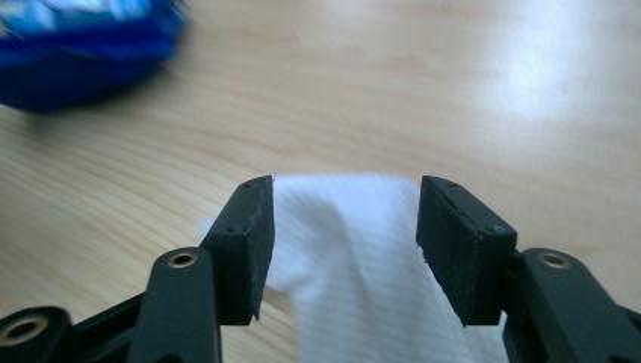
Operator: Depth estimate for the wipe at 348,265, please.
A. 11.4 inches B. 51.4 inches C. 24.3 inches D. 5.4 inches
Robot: D. 5.4 inches
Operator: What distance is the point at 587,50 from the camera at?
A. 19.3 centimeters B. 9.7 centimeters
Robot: A. 19.3 centimeters
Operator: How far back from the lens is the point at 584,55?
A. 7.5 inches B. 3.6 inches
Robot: A. 7.5 inches
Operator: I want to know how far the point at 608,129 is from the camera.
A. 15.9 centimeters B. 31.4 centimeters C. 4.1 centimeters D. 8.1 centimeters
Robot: A. 15.9 centimeters
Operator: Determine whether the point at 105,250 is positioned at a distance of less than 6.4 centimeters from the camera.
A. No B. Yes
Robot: A. No
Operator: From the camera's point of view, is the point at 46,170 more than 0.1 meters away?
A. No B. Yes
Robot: B. Yes
